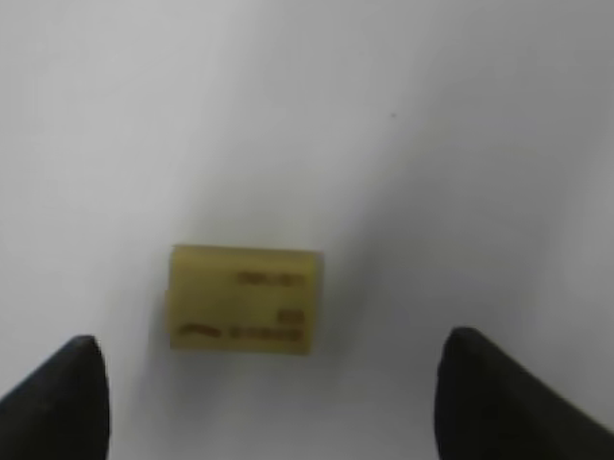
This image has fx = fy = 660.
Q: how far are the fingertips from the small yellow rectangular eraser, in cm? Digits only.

2.5

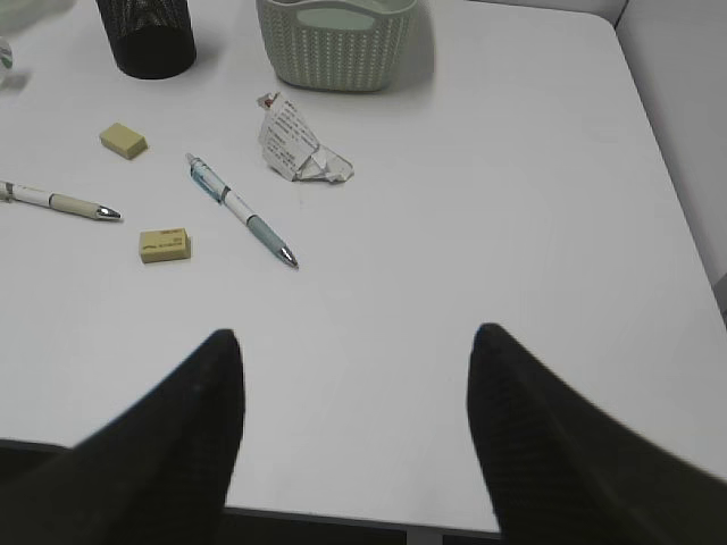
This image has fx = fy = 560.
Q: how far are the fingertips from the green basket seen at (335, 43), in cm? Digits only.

41.9

